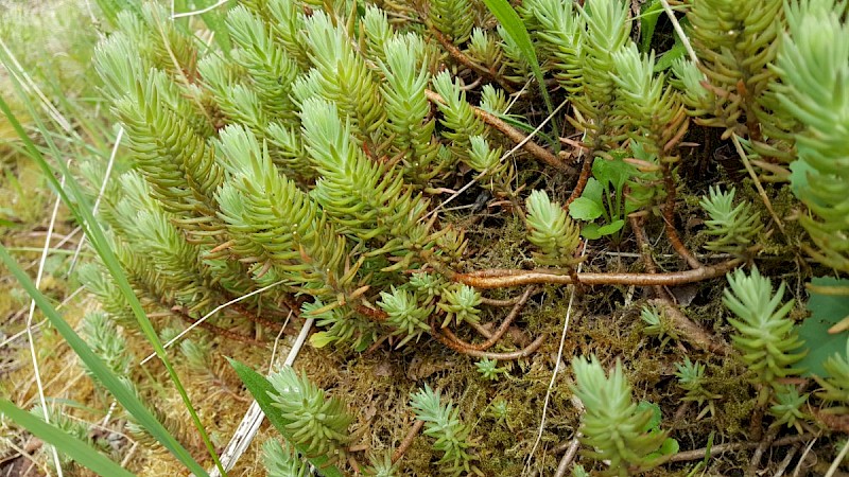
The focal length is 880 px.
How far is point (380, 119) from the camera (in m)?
0.351
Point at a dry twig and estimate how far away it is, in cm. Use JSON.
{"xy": [586, 278], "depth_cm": 32.9}
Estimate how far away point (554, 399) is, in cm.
33.0
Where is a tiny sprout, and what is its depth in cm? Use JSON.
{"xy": [729, 222], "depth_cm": 30.3}
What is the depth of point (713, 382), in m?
0.303
